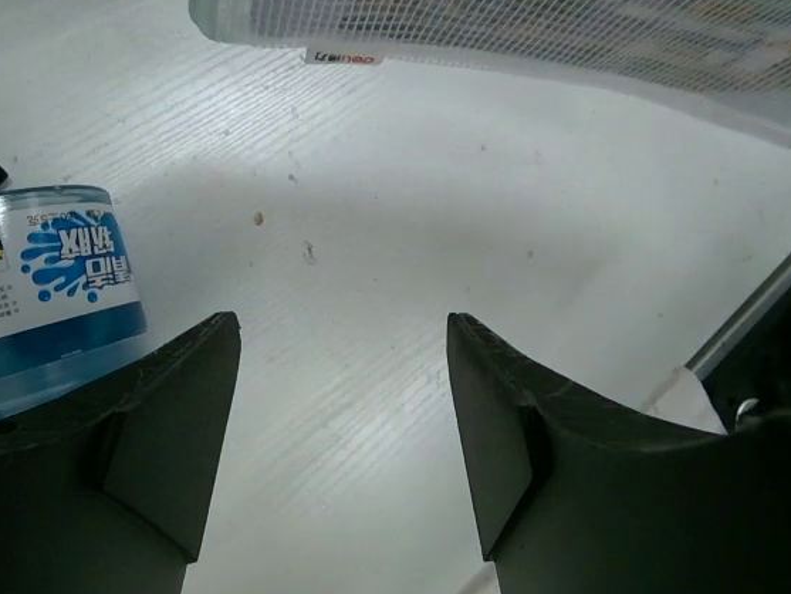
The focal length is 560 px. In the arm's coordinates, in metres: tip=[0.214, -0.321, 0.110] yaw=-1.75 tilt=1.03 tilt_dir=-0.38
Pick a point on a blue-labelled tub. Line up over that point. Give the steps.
Blue-labelled tub: pixel (22, 300)
Spot straight below the gripper: (272, 324)
Gap right in the picture ≈ -0.084 m
Gap up in the picture ≈ 0.007 m
Picture right, in the arm's axes = (cos(yaw), sin(yaw)) = (cos(-1.75), sin(-1.75)) = (-0.178, -0.984)
Picture up, in the arm's axes = (-sin(yaw), cos(yaw)) = (0.984, -0.178)
Move = gap right × picture right + gap up × picture up = -0.084 × (-0.178, -0.984) + 0.007 × (0.984, -0.178) = (0.022, 0.081) m
Target = tip + move = (0.214, -0.321) + (0.022, 0.081) = (0.236, -0.240) m
Length of the move = √(0.022² + 0.081²) = 0.084 m
Lined up already (within 0.02 m)? 0.084 ≥ 0.02, so no
